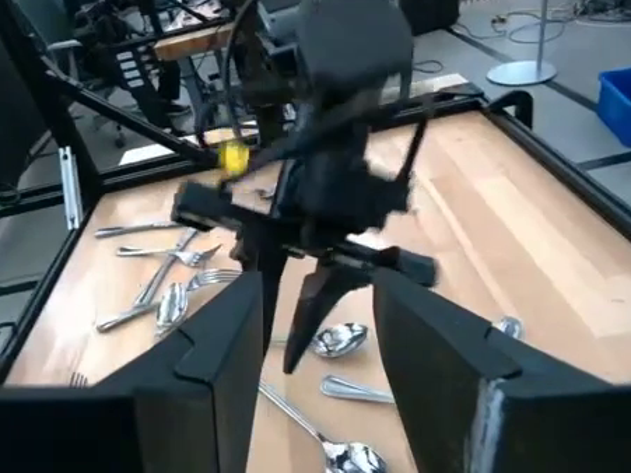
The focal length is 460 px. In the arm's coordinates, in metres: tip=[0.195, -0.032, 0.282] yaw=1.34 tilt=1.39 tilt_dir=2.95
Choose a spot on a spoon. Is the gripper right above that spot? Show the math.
Spoon: pixel (336, 340)
Where the gripper would land: below the picture
Error right in the picture ≈ -0.003 m
Error up in the picture ≈ 0.231 m
Picture right, in the arm's axes = (cos(yaw), sin(yaw)) = (cos(1.34), sin(1.34)) = (0.229, 0.973)
Picture up, in the arm's axes = (-sin(yaw), cos(yaw)) = (-0.973, 0.229)
Move = error right * picture right + error up * picture up = -0.003 * (0.229, 0.973) + 0.231 * (-0.973, 0.229) = (-0.225, 0.050) m
Goal = tip + move = (0.195, -0.032) + (-0.225, 0.050) = (-0.030, 0.018) m
Distance to move = sqrt((-0.225)^2 + 0.050^2) = 0.230 m
Lined up (within 0.02 m)? 0.230 >= 0.02, so no
